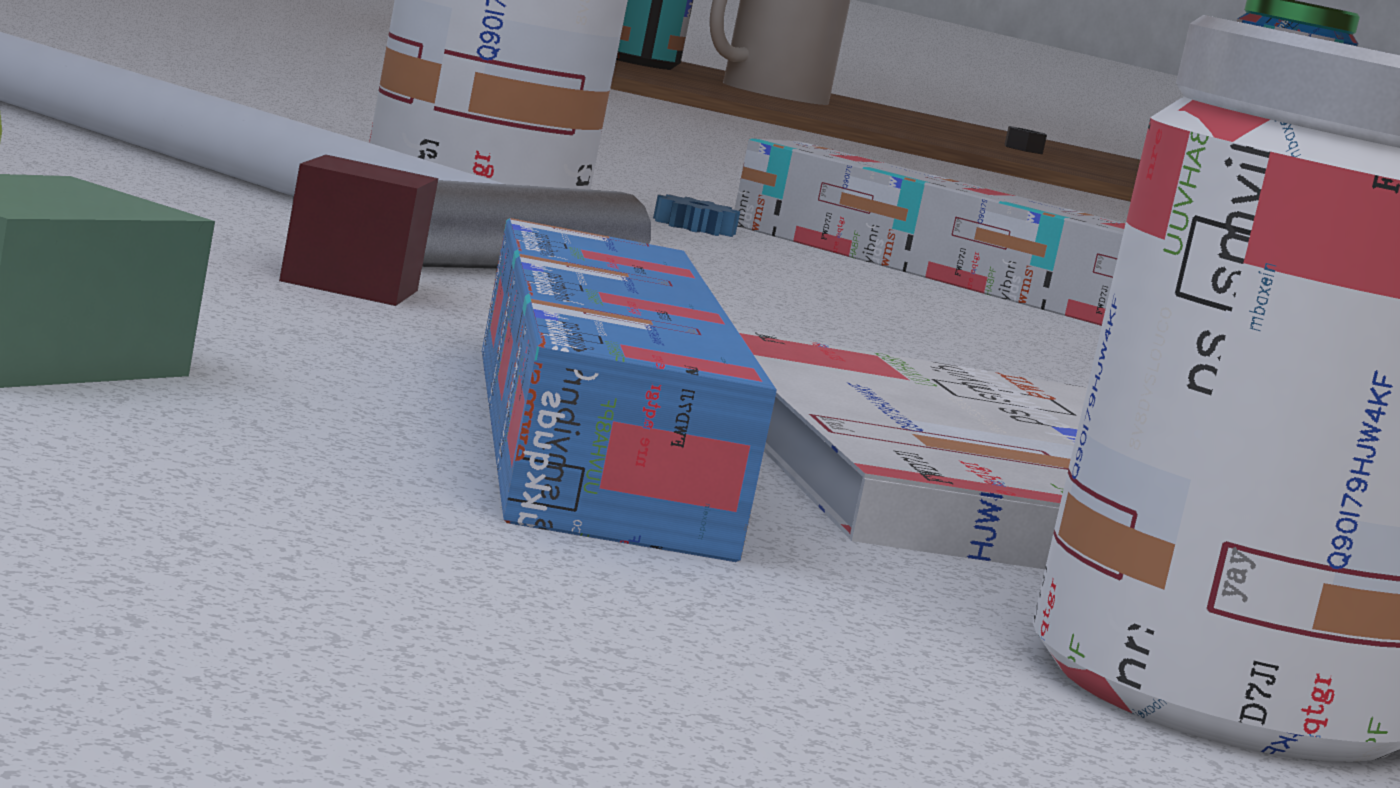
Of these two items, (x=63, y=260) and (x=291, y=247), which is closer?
(x=63, y=260)

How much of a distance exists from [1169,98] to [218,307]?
3080 millimetres

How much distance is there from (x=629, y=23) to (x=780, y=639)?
1410 millimetres

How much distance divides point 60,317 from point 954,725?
21.9 cm

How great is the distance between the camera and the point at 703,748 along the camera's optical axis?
40.3 centimetres

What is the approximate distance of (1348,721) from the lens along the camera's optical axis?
459mm

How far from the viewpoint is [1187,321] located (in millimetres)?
458

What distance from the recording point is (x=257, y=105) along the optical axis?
3.848ft

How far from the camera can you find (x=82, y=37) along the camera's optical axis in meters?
1.319

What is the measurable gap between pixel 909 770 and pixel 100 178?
1.698 ft

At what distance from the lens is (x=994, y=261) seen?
3.379ft

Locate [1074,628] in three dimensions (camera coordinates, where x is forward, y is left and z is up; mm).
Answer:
(476, -68, -42)

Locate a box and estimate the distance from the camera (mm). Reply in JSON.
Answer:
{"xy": [931, 226], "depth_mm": 1043}

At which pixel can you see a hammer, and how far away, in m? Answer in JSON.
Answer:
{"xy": [290, 143], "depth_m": 0.891}

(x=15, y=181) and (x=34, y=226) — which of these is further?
(x=15, y=181)

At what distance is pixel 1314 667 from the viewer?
17.92 inches

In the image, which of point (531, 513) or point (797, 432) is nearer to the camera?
point (531, 513)

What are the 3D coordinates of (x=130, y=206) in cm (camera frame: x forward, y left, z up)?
(57.9, 12.5, 4.1)

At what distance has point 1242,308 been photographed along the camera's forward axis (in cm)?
45.1
